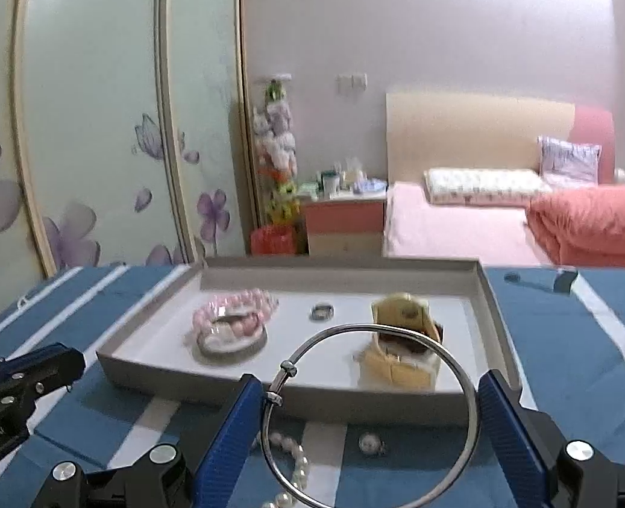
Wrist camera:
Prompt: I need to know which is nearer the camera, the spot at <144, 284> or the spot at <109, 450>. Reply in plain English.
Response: Going with the spot at <109, 450>.

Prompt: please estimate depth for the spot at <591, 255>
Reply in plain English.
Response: Close to 37.0 inches.

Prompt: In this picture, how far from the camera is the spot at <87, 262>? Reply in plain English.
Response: Maybe 43.1 inches.

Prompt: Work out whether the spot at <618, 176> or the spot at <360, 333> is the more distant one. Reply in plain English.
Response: Farther: the spot at <618, 176>

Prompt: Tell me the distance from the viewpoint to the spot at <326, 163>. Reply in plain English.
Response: That's 90.3 inches.

